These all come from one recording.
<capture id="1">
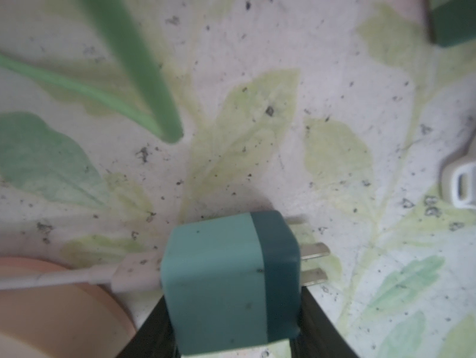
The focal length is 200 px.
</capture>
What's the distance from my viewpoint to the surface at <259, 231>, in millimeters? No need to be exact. 72 mm
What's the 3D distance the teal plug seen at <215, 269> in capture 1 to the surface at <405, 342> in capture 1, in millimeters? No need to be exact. 126 mm
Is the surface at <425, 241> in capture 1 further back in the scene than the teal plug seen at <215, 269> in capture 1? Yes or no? yes
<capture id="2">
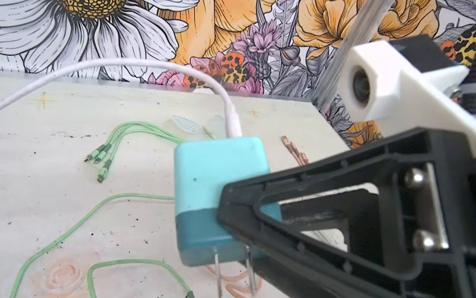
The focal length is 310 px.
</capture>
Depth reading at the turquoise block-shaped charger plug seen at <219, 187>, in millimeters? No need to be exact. 120 mm
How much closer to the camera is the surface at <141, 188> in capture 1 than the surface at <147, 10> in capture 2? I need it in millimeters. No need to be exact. 442 mm
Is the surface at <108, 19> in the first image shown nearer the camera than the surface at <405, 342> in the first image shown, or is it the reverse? the surface at <108, 19> in the first image shown
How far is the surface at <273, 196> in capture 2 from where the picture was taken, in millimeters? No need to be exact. 113 mm
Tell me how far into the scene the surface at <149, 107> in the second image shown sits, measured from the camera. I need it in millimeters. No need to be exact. 532 mm
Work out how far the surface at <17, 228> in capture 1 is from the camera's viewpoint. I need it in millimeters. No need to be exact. 87 mm
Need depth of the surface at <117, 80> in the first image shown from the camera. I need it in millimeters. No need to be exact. 72 mm
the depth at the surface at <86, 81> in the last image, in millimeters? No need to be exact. 542 mm
